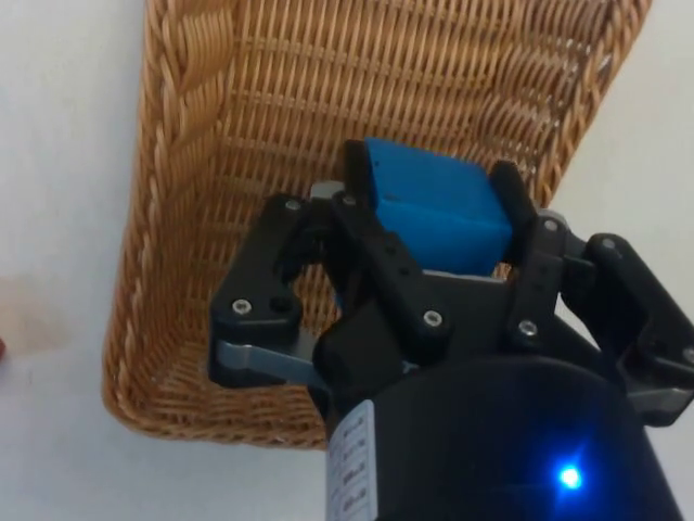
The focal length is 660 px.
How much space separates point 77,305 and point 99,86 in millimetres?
130

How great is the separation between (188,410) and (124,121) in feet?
0.507

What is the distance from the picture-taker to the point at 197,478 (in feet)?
1.559

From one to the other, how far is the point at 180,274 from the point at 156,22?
141mm

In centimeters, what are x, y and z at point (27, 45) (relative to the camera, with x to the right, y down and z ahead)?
(-14.4, -10.2, 29.7)

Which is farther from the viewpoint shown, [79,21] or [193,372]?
[193,372]

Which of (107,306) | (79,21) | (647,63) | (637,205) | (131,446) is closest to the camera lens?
(79,21)

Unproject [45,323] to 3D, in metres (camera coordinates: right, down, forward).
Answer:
(-0.174, 0.030, 0.380)

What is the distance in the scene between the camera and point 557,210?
398 millimetres

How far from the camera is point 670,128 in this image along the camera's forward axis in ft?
1.246

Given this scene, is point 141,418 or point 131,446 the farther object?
point 131,446

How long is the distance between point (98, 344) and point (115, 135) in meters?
0.134

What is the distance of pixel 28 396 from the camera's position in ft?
1.336

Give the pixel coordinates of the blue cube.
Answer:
(436, 213)

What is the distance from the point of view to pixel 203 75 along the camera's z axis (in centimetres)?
28.0

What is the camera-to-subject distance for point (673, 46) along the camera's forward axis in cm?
35.2

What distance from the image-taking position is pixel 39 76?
30.6cm

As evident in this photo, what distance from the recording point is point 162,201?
0.282 meters
